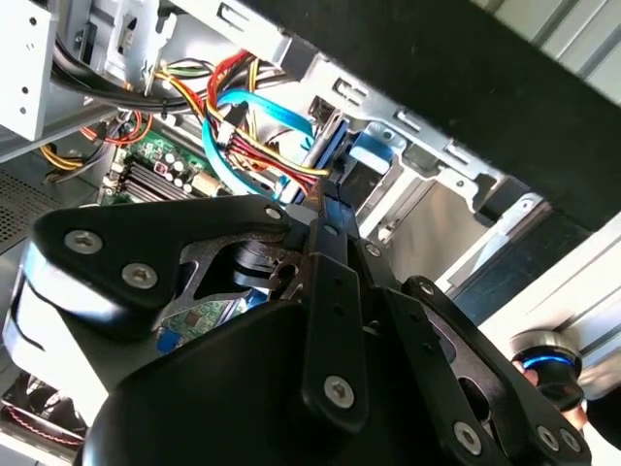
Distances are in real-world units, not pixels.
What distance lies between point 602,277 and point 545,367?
9.8 cm

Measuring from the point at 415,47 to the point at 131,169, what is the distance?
28.9cm

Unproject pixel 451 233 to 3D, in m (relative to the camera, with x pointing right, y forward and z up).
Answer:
(0.087, 0.234, -0.001)

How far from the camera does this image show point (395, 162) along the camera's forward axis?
6.35 inches

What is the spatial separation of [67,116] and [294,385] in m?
0.264

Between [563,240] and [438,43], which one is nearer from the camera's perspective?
[438,43]

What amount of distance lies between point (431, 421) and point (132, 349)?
2.16 inches

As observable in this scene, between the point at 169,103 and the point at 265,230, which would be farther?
the point at 169,103

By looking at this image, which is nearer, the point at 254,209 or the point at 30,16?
the point at 254,209

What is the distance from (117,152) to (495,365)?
335 millimetres

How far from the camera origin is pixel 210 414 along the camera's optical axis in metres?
0.059

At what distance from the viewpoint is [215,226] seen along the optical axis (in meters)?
0.097

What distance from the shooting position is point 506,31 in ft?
0.373

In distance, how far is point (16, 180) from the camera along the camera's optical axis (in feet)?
1.101

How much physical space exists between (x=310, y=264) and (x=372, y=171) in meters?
0.078

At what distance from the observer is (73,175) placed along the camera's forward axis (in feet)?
1.138

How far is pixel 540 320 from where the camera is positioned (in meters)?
0.374

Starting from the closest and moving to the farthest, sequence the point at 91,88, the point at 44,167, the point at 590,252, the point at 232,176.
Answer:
the point at 232,176, the point at 91,88, the point at 590,252, the point at 44,167

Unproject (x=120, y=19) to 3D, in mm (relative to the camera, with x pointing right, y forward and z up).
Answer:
(-119, 240, 133)

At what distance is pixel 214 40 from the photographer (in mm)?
289

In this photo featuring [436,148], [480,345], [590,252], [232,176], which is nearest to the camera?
[480,345]

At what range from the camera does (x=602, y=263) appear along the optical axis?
334 millimetres

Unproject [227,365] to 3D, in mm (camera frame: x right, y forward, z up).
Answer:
(-15, 68, -24)
